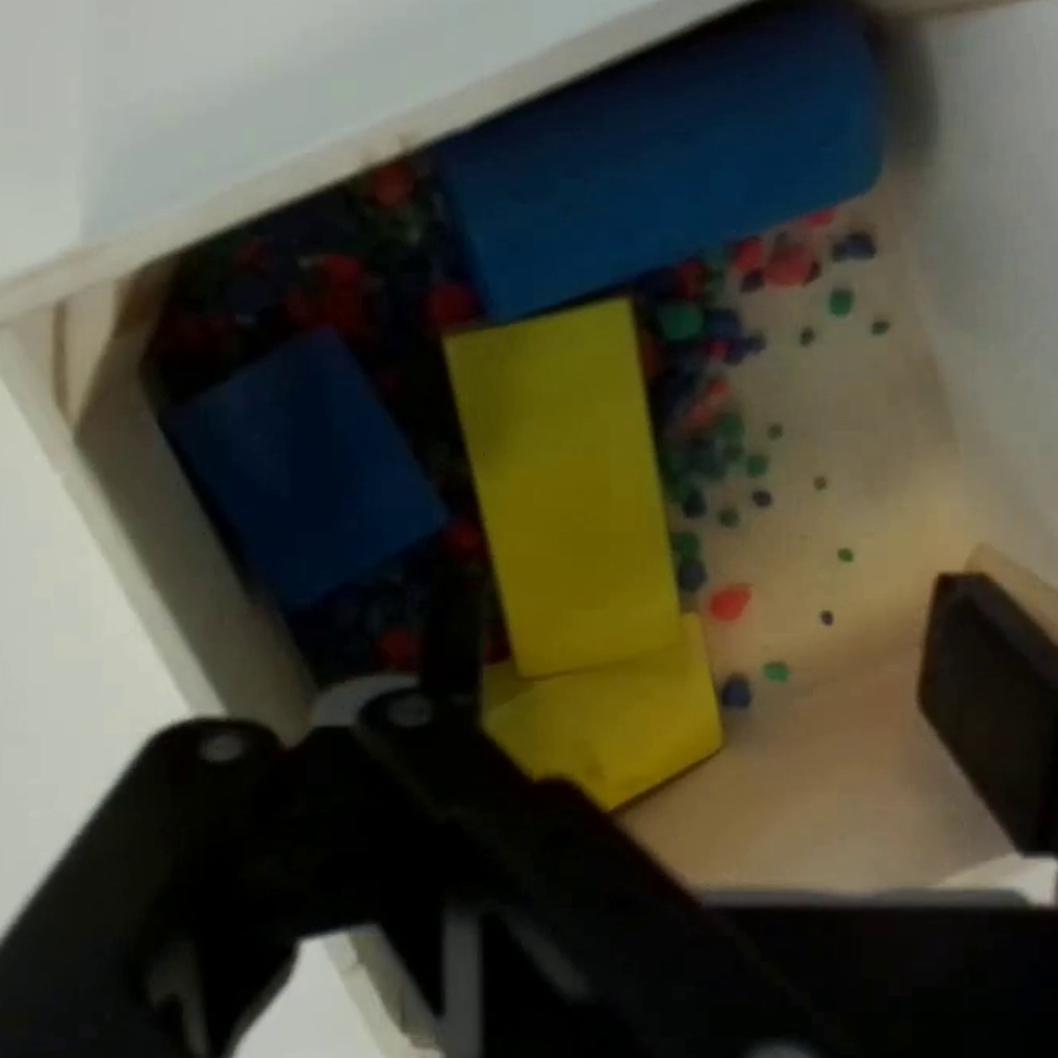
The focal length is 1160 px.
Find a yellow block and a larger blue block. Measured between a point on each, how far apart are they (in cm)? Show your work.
Yellow block: pixel (550, 382), depth ≈ 17.7 cm
Larger blue block: pixel (717, 138), depth ≈ 15.7 cm
Gap across the image ≈ 3.8 cm
Depth gap = 17.7 - 15.7 = 2.0 cm
Distance = sqrt(gap across the image^2 + depth gap^2) = sqrt(3.8^2 + 2.0^2) = 4.3 cm
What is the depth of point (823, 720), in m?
0.208
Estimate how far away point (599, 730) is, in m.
0.194
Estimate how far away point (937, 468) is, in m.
0.208
